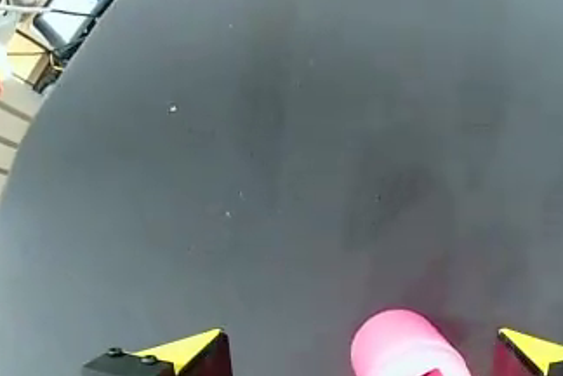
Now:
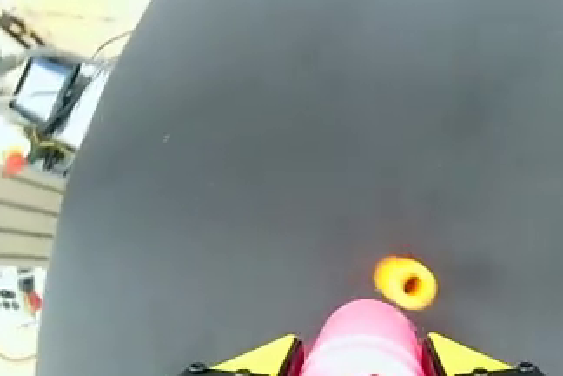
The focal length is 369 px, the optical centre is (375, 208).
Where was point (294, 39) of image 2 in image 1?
[420, 0]
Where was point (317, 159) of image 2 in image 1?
[422, 208]
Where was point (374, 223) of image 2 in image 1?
[483, 333]
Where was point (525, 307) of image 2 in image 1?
out of view
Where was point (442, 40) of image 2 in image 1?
out of view
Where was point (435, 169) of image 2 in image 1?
out of view
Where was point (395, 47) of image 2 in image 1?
out of view
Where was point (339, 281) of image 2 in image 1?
out of view
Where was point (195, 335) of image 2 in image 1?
out of view
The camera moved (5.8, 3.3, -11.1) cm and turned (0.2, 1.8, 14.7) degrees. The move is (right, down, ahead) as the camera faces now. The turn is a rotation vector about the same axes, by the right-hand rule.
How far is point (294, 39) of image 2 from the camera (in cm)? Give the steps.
Match in image 1: (420, 0)
Lens distortion: too large to triangulate
Depth by eye ~ 28.0 cm
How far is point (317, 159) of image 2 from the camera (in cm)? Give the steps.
Match in image 1: (422, 208)
Lens distortion: small
With the camera's turn undone = (422, 208) rotated by (-0.2, -1.8, -14.7) degrees = (409, 199)
Parallax in x = 409 - 317 = 92 px
Pixels from centre = 409 - 375 = 34 px
Depth = (focal length * move right - pixels from centre * move ahead) / parallax = (369 * 5.8 - 34 * (-11.1)) / 92 = (2140.2 - (-377.4)) / 92 = 2517.6 / 92 = 27.4 cm
